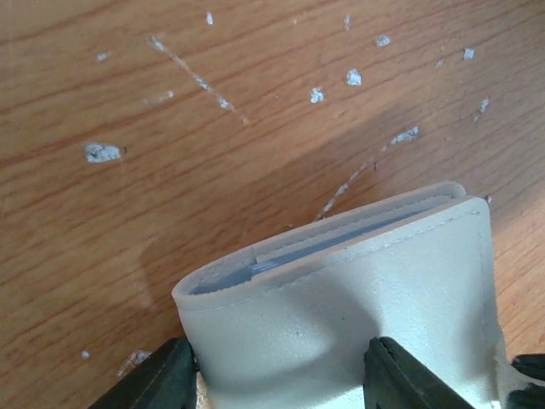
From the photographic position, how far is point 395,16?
0.360ft

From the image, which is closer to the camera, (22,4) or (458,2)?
(22,4)

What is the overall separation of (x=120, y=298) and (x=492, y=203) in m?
0.125

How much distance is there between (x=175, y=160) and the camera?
0.088m

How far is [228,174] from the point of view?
9.5 cm

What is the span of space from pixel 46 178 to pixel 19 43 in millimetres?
24

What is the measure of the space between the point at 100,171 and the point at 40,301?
2.8cm

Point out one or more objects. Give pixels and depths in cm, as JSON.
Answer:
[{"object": "card holder", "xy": [349, 327], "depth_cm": 9.0}]

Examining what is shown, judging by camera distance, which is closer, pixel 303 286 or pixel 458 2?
pixel 303 286

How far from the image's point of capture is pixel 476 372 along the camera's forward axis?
10.6 cm

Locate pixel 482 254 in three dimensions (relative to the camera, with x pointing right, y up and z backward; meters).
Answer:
(0.051, -0.012, -0.099)

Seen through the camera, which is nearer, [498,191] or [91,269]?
[91,269]

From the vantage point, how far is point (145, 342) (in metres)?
0.092

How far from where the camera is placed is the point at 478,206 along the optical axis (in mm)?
95

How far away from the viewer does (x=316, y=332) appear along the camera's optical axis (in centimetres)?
8.7

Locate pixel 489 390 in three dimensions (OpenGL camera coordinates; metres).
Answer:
(0.058, -0.050, -0.109)

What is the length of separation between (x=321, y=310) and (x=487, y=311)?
48 mm

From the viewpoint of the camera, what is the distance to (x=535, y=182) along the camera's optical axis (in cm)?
15.4
